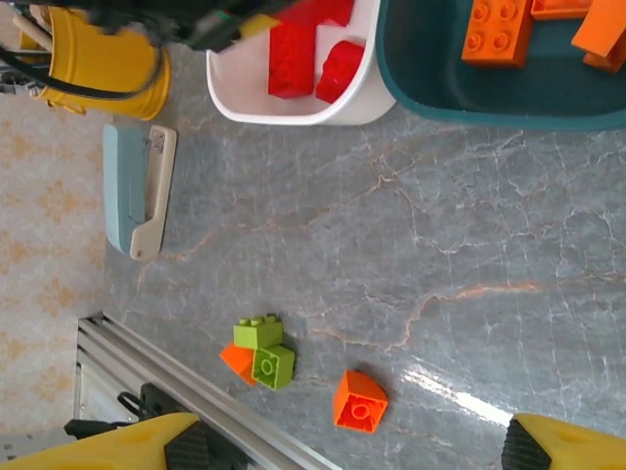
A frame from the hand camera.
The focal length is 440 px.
Relative to the orange lego seen at (x=500, y=25), tell me if the lime green oblong brick seen at (x=274, y=362) is right or left in the image.
[A] left
[B] right
Answer: [A] left
Choose right or left: which side of the gripper is the teal tub seen at (x=557, y=93) on in the image?
[A] left
[B] right
Answer: [B] right
Does the claw lie to the right of the orange brick seen at (x=236, y=356) here?
[A] Yes
[B] No
Answer: [A] Yes
Choose down or up: on screen, which way is the orange brick seen at (x=236, y=356) from the teal tub seen at (x=557, y=93)?
[A] down
[B] up
Answer: [A] down
The orange lego seen at (x=500, y=25) stays put; to reach it, must the orange brick seen at (x=236, y=356) move farther from the camera or closer to it?
[A] closer
[B] farther
Answer: [A] closer
does moving the orange lego seen at (x=500, y=25) to the lime green oblong brick seen at (x=274, y=362) mean bringing it closer to the camera or farther from the camera?
[A] farther
[B] closer
Answer: [A] farther
